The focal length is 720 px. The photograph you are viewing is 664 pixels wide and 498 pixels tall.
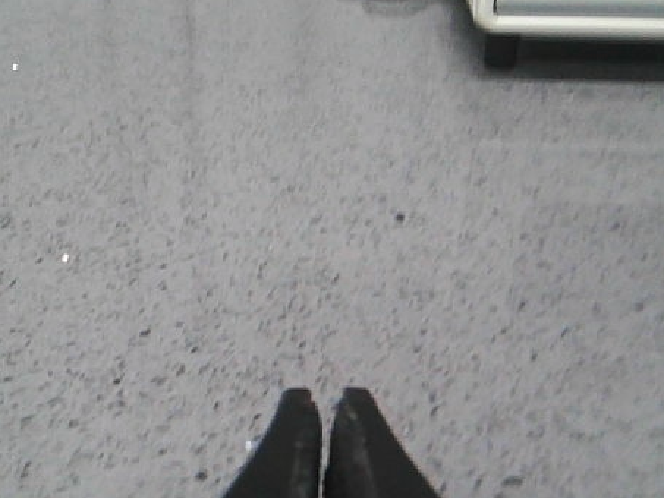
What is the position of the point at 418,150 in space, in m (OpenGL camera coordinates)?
(0.038, 0.044, -0.317)

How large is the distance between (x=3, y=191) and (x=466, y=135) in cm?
19.8

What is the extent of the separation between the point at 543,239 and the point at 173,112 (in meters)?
0.19

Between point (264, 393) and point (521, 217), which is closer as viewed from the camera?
point (264, 393)

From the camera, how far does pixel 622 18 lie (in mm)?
345

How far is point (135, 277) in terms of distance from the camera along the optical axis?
23.8 cm

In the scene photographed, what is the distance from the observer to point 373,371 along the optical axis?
0.20 metres

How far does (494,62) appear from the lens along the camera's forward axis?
1.281 feet

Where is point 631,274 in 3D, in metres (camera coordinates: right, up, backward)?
(0.099, -0.008, -0.242)

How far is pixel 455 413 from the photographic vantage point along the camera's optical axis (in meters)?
0.19

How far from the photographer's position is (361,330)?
0.714 feet

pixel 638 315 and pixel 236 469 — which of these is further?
pixel 638 315

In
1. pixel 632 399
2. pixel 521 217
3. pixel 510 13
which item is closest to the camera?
pixel 632 399

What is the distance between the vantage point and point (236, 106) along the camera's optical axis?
0.36 meters

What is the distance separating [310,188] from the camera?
0.29m

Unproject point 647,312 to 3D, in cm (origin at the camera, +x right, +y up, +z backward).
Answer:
(9.7, -2.0, -22.6)

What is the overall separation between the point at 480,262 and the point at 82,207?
0.15m

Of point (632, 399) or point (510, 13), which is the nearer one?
point (632, 399)

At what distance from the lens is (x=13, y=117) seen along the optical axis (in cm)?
34.1

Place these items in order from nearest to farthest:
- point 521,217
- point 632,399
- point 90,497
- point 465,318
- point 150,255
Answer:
point 90,497, point 632,399, point 465,318, point 150,255, point 521,217

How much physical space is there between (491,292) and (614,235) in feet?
0.20

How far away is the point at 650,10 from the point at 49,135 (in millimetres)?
289
